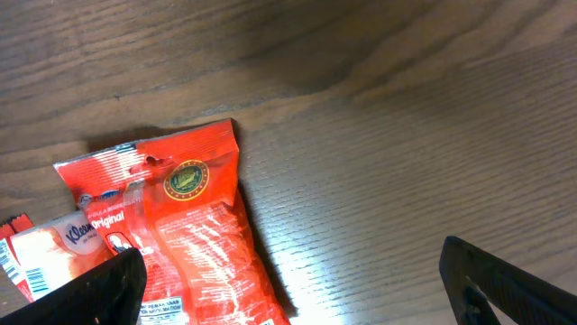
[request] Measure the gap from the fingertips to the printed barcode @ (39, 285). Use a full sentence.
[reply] Measured from the fingertips, the printed barcode @ (39, 285) is 15.5 cm away.
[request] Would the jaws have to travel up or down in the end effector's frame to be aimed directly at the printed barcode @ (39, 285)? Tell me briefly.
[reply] Move the gripper down.
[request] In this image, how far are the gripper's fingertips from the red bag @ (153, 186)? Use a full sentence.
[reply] From the fingertips, the distance to the red bag @ (153, 186) comes to 12.1 cm.
